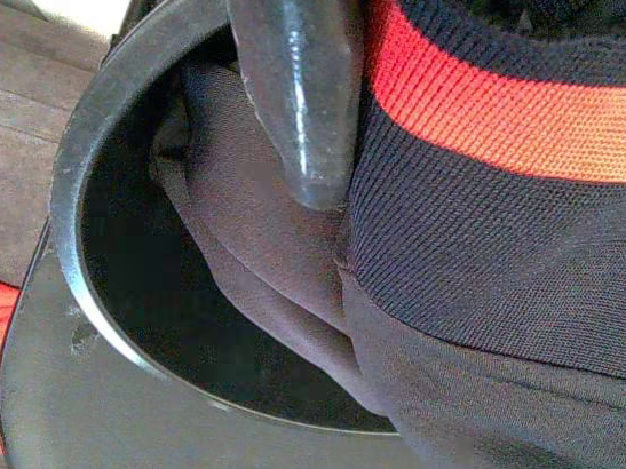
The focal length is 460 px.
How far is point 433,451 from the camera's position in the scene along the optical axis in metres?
0.12

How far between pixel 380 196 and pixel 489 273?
2.6 cm

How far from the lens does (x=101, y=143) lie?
0.13m

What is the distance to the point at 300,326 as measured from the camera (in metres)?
0.16

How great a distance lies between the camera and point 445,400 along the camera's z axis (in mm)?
111

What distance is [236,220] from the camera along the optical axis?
0.13 meters

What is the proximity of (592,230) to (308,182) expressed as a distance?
4.9 centimetres

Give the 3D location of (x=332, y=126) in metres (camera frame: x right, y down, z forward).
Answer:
(0.003, -0.016, 0.068)

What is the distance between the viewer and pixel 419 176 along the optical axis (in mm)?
67

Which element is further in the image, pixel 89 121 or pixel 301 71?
pixel 89 121

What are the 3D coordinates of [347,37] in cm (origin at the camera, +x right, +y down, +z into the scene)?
(0.5, -2.6, 6.0)

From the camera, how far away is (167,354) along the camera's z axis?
0.23 meters

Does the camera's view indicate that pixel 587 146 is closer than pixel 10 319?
Yes

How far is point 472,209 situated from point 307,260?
0.202 feet

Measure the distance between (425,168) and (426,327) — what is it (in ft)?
0.14

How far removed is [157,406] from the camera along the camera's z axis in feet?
1.02

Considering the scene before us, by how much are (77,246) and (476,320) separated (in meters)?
0.14

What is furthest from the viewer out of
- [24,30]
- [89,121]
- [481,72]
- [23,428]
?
[24,30]

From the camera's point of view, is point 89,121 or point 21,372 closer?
point 89,121

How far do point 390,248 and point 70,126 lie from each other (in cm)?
9.9

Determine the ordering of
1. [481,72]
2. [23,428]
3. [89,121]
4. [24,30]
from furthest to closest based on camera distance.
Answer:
[24,30]
[23,428]
[89,121]
[481,72]

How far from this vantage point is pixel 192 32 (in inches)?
4.24

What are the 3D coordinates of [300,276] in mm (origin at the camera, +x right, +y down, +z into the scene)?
(-3, 11, 127)
